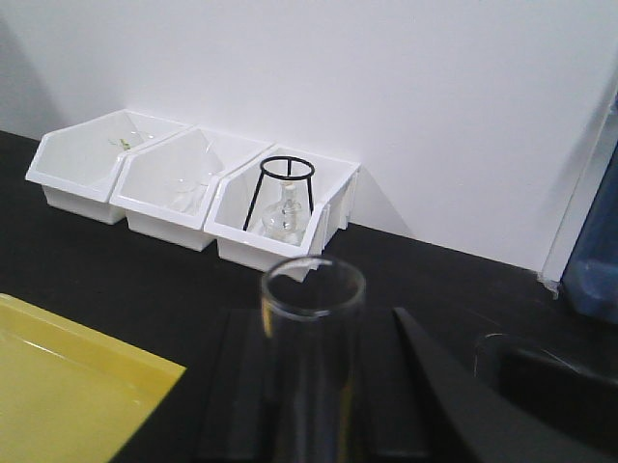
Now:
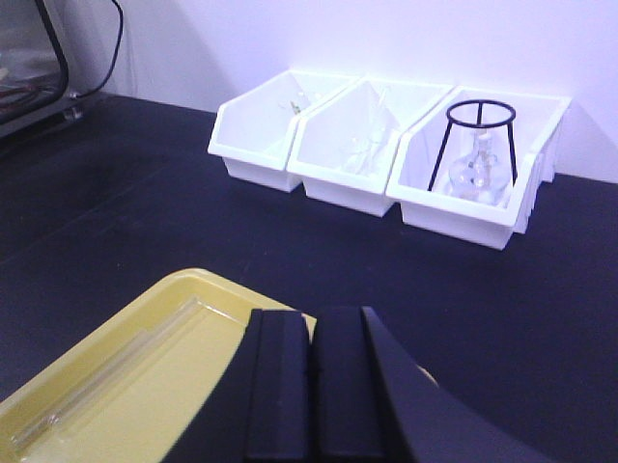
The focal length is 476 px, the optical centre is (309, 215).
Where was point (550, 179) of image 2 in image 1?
[344, 227]
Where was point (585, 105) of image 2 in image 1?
[369, 170]
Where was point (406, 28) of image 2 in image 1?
[234, 88]
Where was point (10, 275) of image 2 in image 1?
out of view
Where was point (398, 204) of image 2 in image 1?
[216, 240]
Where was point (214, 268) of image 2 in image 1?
[17, 295]
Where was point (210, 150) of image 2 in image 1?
[27, 177]
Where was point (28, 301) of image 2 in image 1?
out of view
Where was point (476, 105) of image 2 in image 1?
[286, 161]
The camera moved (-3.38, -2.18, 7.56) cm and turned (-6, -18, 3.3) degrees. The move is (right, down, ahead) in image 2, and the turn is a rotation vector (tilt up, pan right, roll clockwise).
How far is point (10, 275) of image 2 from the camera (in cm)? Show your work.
Match in image 1: out of view, so can't triangulate
Depth by eye ≈ 65.3 cm
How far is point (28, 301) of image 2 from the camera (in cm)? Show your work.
Match in image 1: out of view, so can't triangulate
Depth by eye ≈ 60.2 cm
